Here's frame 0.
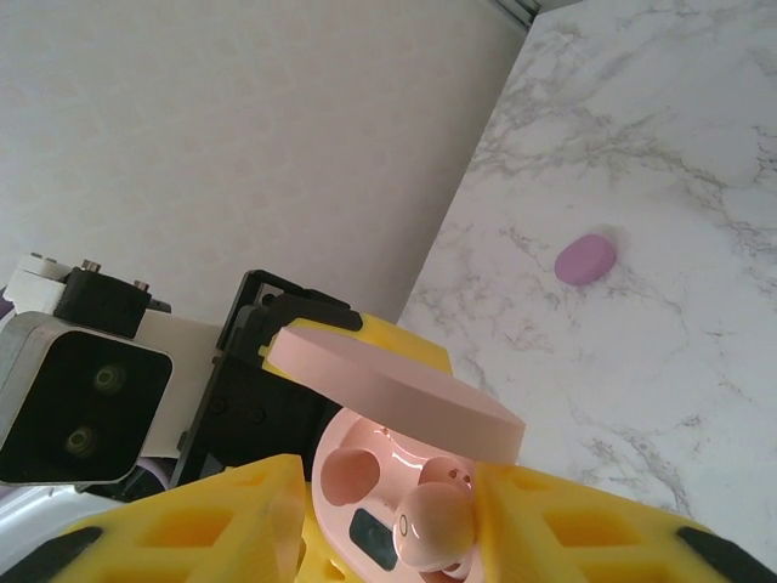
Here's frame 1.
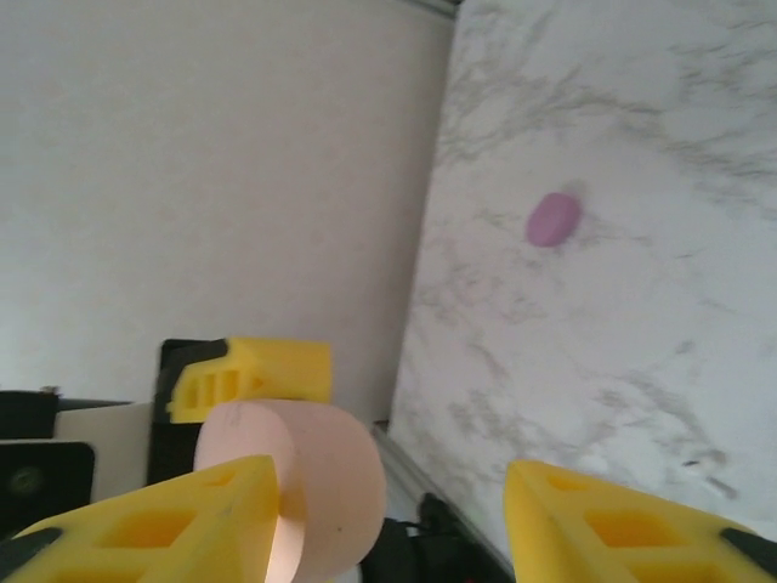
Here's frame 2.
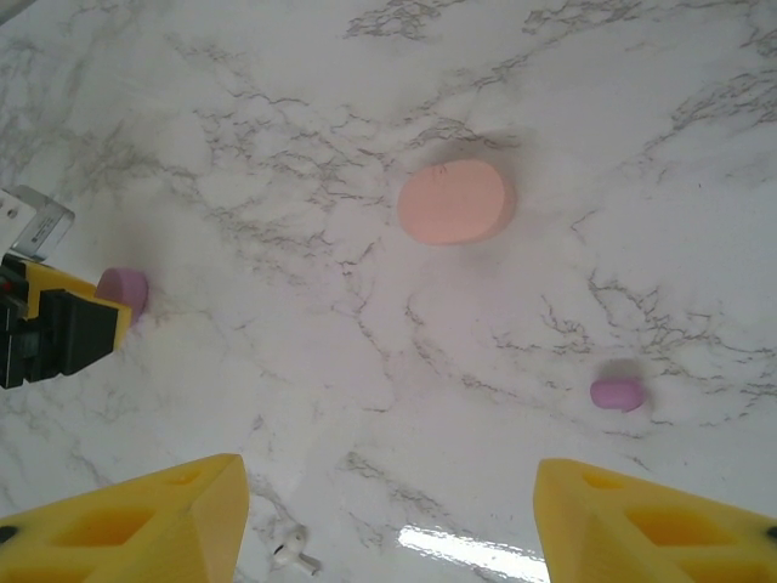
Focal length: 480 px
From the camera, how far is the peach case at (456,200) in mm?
236 mm
